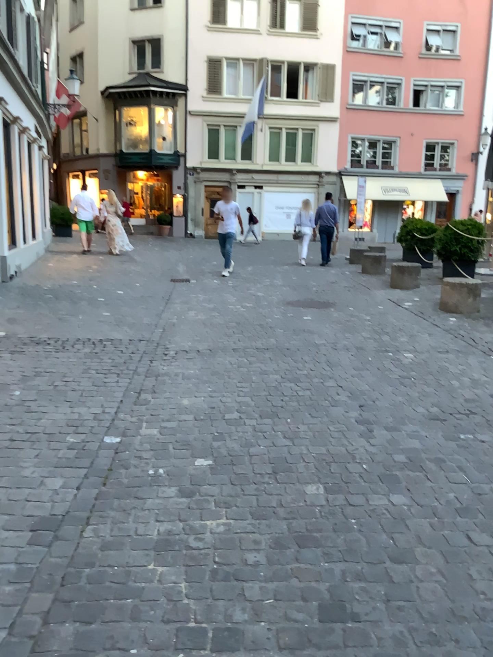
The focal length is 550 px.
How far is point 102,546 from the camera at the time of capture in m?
2.10

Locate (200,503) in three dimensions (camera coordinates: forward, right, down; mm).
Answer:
(2408, -199, 800)

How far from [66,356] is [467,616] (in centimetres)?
367

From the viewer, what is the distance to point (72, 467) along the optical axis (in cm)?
273

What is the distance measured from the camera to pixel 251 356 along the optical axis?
15.6 feet

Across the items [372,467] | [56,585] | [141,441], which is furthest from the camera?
[141,441]

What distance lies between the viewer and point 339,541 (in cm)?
213

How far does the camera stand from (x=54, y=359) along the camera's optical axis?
14.9 ft

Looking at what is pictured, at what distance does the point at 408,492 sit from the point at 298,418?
39.2 inches

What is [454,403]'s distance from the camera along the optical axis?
375 centimetres

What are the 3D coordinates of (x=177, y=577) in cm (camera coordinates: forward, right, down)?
(192, -24, 90)

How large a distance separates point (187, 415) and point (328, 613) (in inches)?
71.7

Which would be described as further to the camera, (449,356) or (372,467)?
(449,356)

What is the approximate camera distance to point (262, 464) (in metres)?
2.78

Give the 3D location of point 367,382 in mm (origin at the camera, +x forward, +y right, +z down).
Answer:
(4137, 920, 462)

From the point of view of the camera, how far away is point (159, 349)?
4918 millimetres

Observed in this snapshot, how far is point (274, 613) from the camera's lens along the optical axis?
1.75 m

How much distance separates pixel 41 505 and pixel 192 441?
0.91 meters

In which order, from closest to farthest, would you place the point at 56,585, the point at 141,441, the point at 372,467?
the point at 56,585 → the point at 372,467 → the point at 141,441

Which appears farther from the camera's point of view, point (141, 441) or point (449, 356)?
point (449, 356)

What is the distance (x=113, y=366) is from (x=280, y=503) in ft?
7.73

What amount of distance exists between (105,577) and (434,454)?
181cm
